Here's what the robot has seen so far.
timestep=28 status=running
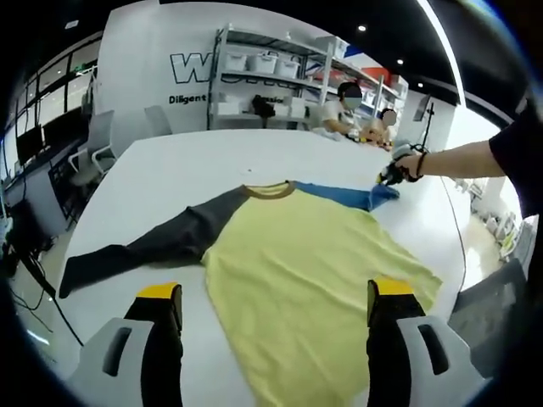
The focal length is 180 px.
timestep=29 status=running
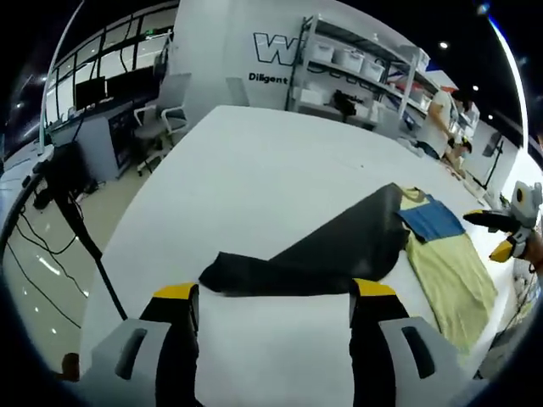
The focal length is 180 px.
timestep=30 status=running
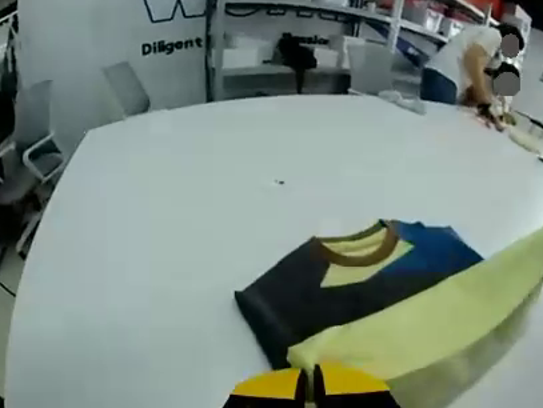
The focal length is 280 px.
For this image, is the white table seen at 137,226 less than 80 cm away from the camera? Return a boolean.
True
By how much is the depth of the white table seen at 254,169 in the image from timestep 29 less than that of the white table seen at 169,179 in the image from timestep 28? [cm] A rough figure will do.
8 cm.
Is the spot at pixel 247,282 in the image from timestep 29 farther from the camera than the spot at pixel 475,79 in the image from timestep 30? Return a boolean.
False
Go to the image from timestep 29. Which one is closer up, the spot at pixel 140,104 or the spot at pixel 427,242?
The spot at pixel 427,242.
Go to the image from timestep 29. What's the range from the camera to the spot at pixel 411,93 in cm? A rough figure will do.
189 cm.
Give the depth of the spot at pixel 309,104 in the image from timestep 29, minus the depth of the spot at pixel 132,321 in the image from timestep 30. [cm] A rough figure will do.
149 cm.
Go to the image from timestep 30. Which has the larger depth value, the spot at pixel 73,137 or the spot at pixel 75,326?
The spot at pixel 73,137.
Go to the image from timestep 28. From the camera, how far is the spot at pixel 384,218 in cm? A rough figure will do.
39 cm.
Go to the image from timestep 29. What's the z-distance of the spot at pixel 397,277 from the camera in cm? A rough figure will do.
19 cm.
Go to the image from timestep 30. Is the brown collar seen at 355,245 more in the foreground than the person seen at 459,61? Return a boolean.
True
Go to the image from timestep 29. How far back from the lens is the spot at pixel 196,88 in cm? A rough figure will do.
177 cm.
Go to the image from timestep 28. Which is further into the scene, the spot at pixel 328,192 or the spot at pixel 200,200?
The spot at pixel 328,192.
